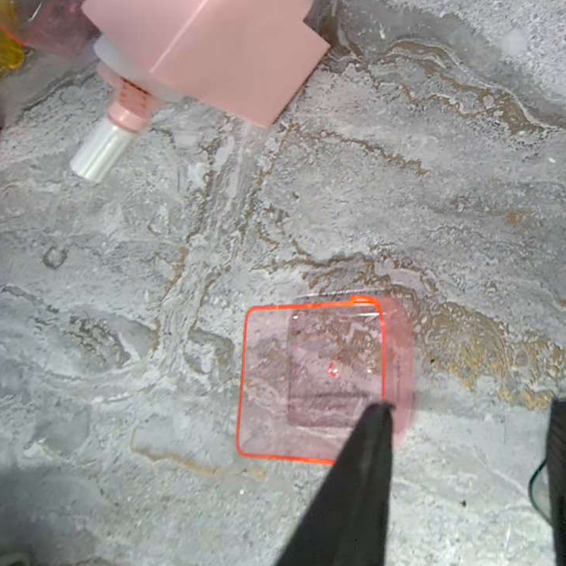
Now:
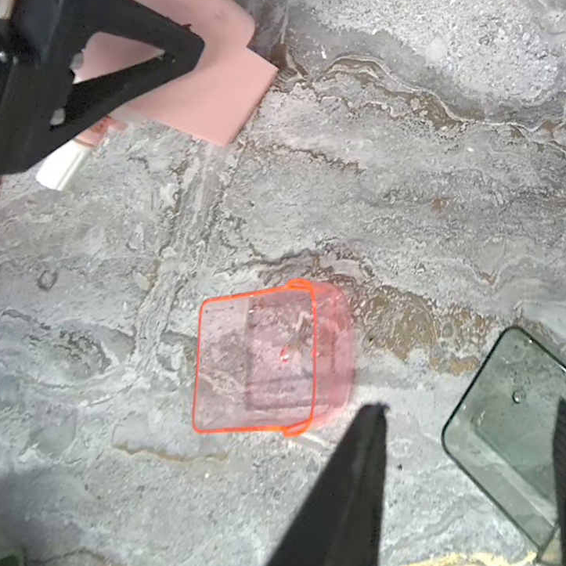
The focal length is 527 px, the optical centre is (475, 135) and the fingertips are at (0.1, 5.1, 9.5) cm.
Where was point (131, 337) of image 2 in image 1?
[153, 331]
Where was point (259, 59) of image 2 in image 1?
[313, 34]
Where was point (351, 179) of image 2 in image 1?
[413, 180]
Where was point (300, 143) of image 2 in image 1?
[353, 133]
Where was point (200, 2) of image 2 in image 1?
out of view
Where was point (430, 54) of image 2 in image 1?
[508, 47]
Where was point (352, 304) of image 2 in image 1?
[411, 319]
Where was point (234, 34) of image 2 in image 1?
[292, 7]
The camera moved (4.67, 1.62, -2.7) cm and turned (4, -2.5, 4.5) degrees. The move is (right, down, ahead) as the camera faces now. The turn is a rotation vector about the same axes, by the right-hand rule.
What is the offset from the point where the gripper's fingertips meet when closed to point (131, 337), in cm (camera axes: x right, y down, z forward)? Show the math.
Match in image 1: (153, 331)
Lens distortion: small
With the camera's turn undone = (153, 331) rotated by (-4, 2.5, -4.5) degrees = (192, 393)
Parallax in x = 192 - 131 = 61 px
Pixels from centre = 192 - 475 = -283 px
Depth = (focal length * move right - pixels from centre * move ahead) / parallax = (527 * 4.67 - (-283) * (-2.7)) / 61 = (2461.09 - 764.1) / 61 = 1696.99 / 61 = 27.8 cm
Right of the camera ≈ -18.1 cm
Down from the camera ≈ 10.0 cm
Offset = (right, down, depth) - fingertips = (-18.1, 10.0, 27.8) - (0.1, 5.1, 9.5) = (-18.2, 4.9, 18.3) cm
Would the fingertips close on that exact spot? no
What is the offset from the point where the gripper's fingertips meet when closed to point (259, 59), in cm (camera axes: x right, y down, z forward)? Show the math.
Match in image 1: (313, 34)
Lens distortion: small
With the camera's turn undone = (313, 34) rotated by (-4, 2.5, -4.5) degrees = (334, 84)
Parallax in x = 334 - 259 = 75 px
Pixels from centre = 334 - 475 = -141 px
Depth = (focal length * move right - pixels from centre * move ahead) / parallax = (527 * 4.67 - (-141) * (-2.7)) / 75 = (2461.09 - 380.7) / 75 = 2080.39 / 75 = 27.7 cm
Right of the camera ≈ -11.3 cm
Down from the camera ≈ -3.7 cm
Offset = (right, down, depth) - fingertips = (-11.3, -3.7, 27.7) - (0.1, 5.1, 9.5) = (-11.4, -8.8, 18.2) cm
Would the fingertips close on that exact spot? no
